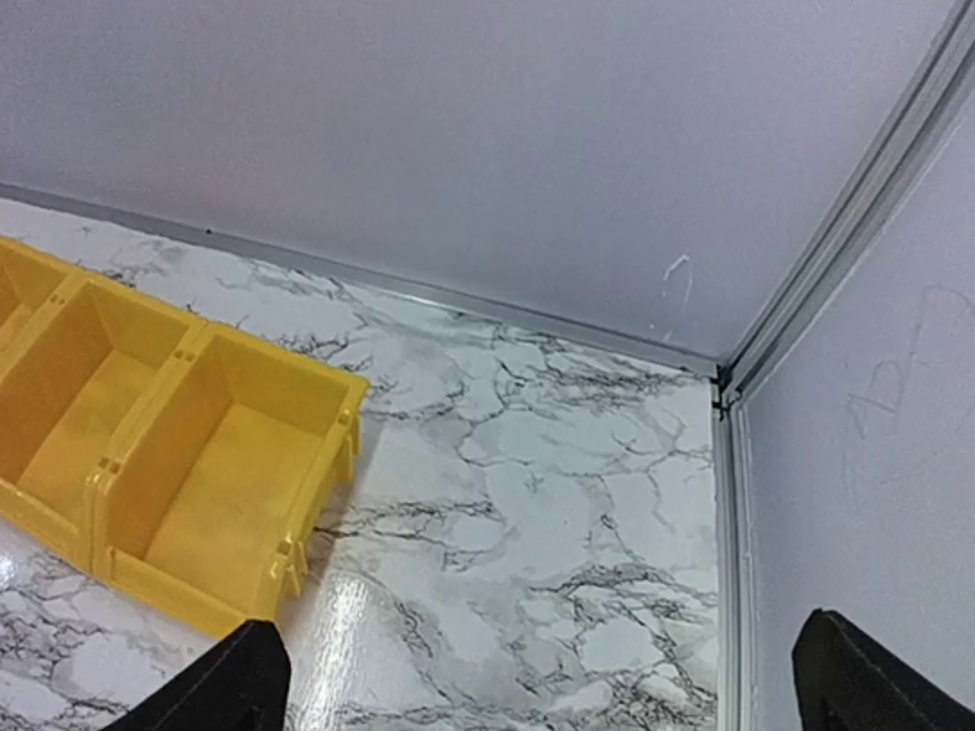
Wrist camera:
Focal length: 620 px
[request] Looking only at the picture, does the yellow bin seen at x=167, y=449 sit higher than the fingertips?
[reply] Yes.
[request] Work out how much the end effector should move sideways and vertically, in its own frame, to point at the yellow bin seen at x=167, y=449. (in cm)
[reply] Left 23 centimeters; down 12 centimeters.
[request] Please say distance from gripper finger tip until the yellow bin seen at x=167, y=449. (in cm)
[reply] 34 centimeters.
